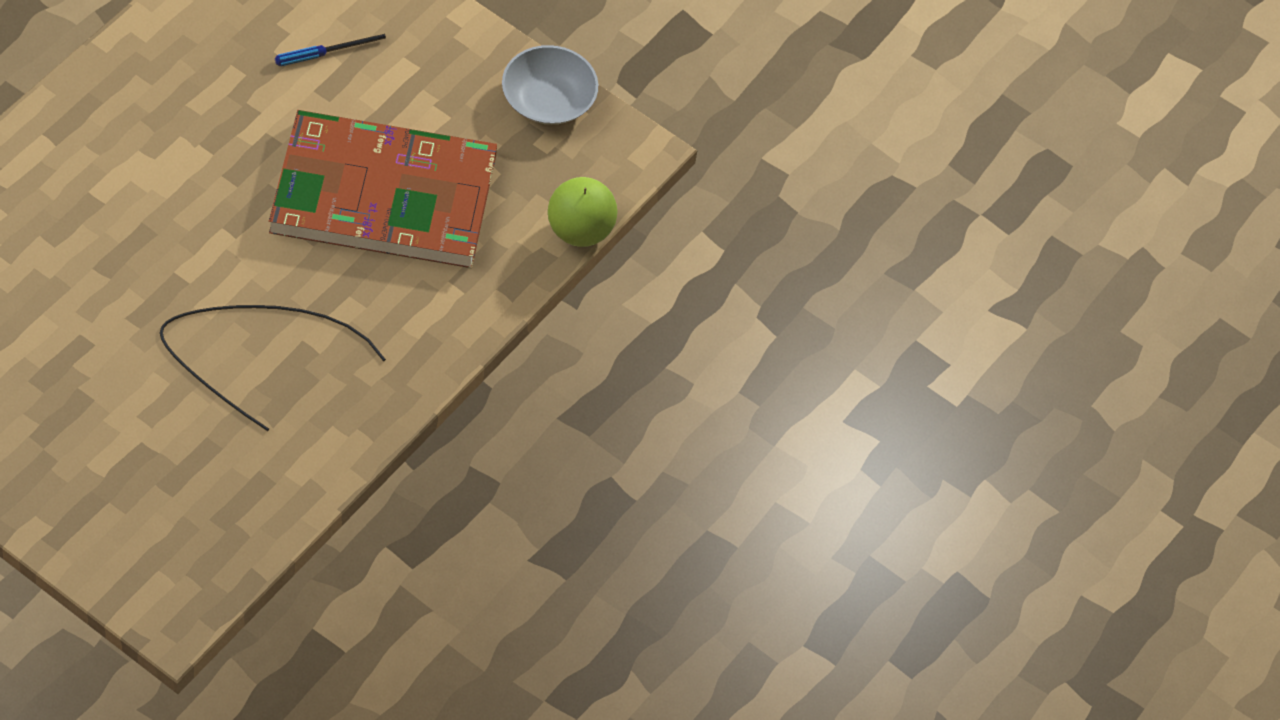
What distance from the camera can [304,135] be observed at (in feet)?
12.002

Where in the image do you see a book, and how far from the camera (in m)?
(383, 188), 3.628 m

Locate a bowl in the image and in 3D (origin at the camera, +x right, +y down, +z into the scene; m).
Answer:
(550,84), at (-0.105, -0.324, 3.752)

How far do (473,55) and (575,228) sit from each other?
1.006ft

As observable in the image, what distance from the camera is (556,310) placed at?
4.589 m

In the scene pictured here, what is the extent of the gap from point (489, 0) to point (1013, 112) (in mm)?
817

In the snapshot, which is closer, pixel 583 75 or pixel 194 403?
pixel 194 403

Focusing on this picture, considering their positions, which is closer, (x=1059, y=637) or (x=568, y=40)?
(x=1059, y=637)

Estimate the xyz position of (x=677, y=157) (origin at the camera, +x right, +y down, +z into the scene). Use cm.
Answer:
(4.4, -23.6, 371.7)

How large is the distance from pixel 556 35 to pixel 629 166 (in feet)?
3.887

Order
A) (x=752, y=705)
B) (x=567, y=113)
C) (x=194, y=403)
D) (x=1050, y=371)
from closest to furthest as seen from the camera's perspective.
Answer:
(x=194, y=403), (x=567, y=113), (x=752, y=705), (x=1050, y=371)

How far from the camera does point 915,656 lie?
434.2cm

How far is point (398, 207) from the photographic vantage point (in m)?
3.616

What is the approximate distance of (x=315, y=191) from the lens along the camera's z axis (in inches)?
142.45

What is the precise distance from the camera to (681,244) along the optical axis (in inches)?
183.79

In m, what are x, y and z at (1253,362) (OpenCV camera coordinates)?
(0.894, 0.004, 4.644)

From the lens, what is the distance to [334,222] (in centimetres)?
359.8

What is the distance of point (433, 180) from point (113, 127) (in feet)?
1.237

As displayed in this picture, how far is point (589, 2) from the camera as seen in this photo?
4891mm
